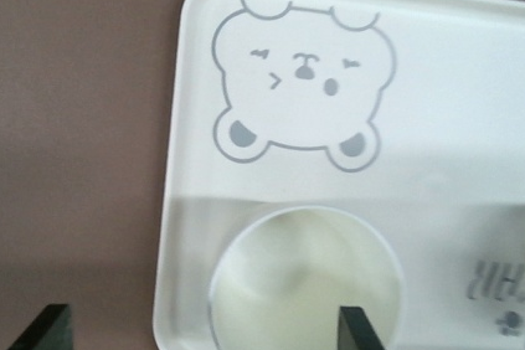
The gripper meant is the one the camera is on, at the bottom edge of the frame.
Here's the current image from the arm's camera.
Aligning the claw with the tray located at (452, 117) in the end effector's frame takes 13.5 cm right and 7.3 cm up.
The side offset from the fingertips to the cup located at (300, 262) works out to 4.6 cm right.
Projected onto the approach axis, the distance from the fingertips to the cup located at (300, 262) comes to 10.0 cm.
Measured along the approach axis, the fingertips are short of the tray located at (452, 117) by 11.7 cm.
